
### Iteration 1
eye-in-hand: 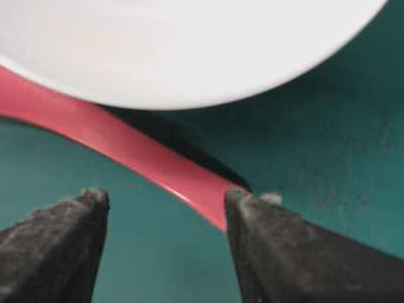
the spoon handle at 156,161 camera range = 232 mm

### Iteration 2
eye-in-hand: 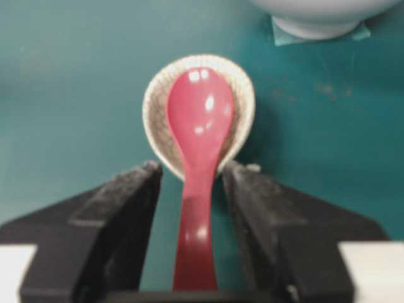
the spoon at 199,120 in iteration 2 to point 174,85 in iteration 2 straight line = 29 mm
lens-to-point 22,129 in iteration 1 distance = 225 mm
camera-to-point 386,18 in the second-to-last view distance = 253 mm
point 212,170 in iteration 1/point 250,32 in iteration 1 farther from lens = point 212,170 in iteration 1
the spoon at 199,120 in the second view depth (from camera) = 230 mm
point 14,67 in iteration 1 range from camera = 164 mm
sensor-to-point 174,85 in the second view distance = 243 mm
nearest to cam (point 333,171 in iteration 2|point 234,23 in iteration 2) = point 333,171 in iteration 2
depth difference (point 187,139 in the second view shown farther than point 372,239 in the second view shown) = 141 mm
